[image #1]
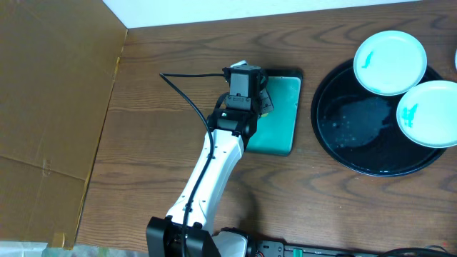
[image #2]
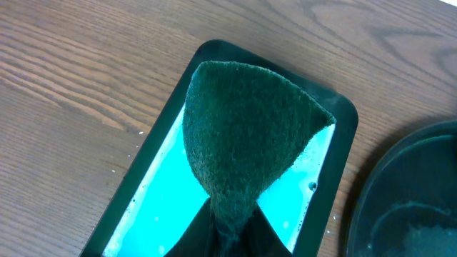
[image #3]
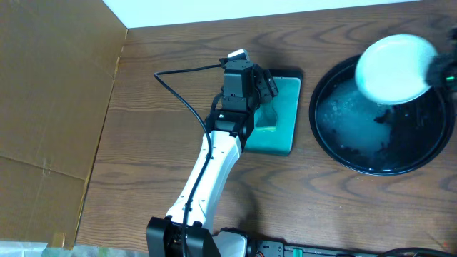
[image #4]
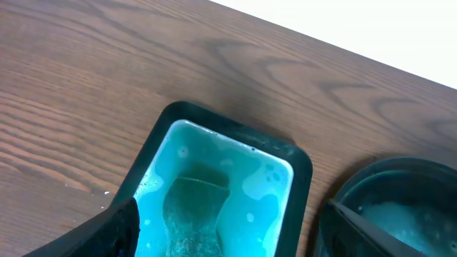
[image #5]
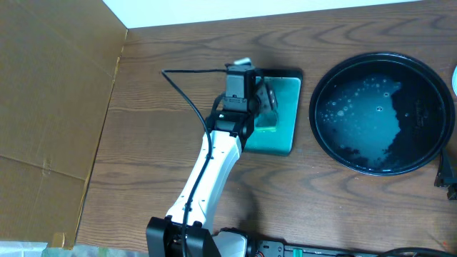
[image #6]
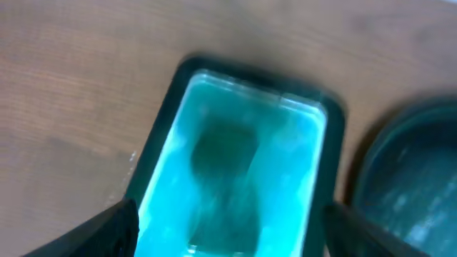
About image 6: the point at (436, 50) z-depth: 12.6 inches
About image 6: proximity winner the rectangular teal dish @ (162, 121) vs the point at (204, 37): the rectangular teal dish @ (162, 121)
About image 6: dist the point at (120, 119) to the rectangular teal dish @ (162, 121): 2.1 inches
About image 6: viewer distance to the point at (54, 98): 10.4 inches
